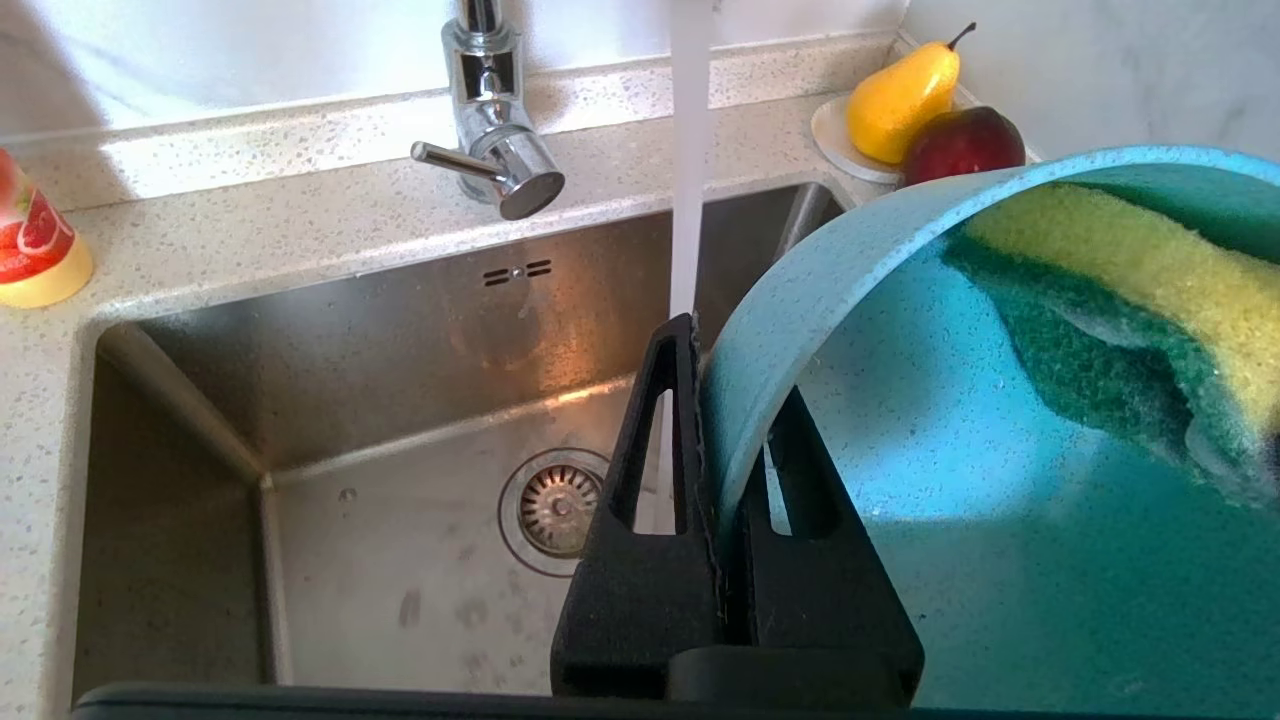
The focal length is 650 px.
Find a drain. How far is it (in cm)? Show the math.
Position in the image: (548, 501)
Edges: (527, 565), (566, 448)
Size in the image = sqrt((566 - 527)^2 + (565 - 448)^2) = 123 px
Physical size: about 10.6 cm
Depth = focal length * physical size / size in the image = 650 * 10.6 / 123 = 56.0 cm
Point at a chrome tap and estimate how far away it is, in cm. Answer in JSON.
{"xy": [513, 178], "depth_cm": 37.5}
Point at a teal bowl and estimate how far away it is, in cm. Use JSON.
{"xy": [1086, 573], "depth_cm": 17.6}
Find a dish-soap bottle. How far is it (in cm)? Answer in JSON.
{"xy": [46, 263], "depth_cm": 35.0}
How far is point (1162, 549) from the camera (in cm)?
16.5
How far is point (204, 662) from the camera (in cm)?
38.4
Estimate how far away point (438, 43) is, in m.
0.43
